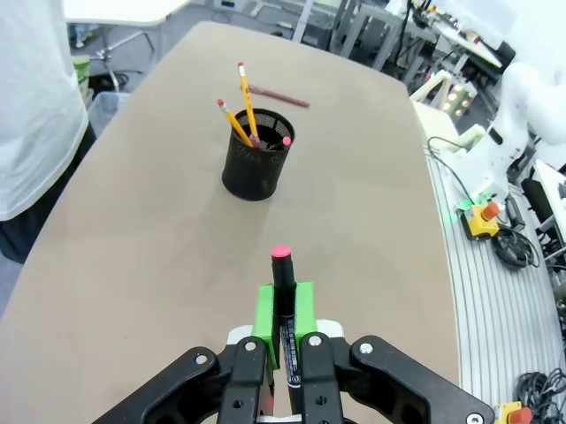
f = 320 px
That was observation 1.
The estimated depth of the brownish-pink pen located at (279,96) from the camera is 0.608 m.
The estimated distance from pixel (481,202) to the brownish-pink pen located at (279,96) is 0.634 m.
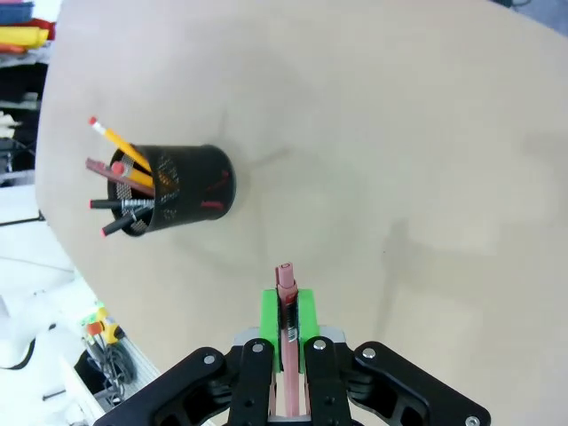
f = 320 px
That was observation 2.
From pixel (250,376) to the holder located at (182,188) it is 0.206 m.
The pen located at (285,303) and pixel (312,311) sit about 0.016 m from each other.
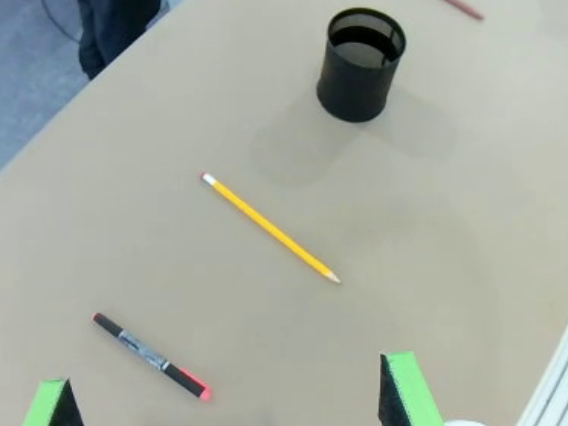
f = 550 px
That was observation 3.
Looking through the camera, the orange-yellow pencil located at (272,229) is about 0.561 m away.
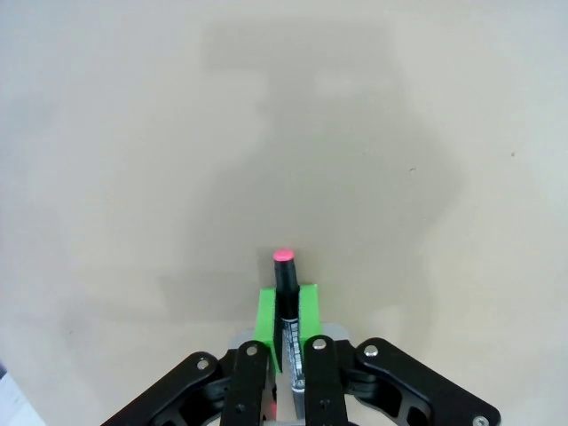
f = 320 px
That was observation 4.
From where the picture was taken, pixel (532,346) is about 0.170 m away.
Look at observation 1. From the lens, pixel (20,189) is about 0.420 m away.
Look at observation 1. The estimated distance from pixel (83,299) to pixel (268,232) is 0.252 m.
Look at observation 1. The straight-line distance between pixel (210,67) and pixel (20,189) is 0.449 m.
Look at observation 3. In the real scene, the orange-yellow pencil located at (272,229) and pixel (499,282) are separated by 0.248 m, point to point.
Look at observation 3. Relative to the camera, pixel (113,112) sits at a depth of 0.608 m.
